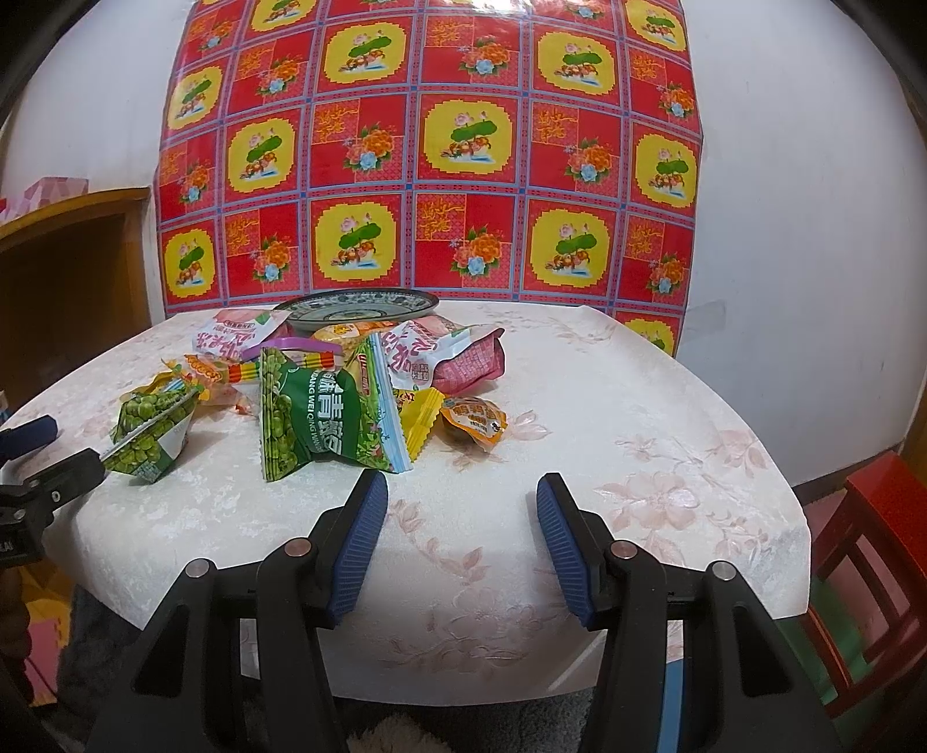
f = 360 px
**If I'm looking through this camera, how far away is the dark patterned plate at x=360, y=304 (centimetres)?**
Maybe 39.9 centimetres.

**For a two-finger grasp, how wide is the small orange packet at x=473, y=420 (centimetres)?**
Probably around 3.0 centimetres.

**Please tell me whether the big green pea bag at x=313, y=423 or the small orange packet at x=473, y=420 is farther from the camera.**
The small orange packet sits farther back.

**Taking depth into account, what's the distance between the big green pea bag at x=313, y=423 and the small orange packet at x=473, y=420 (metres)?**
Roughly 0.067 metres in a straight line.

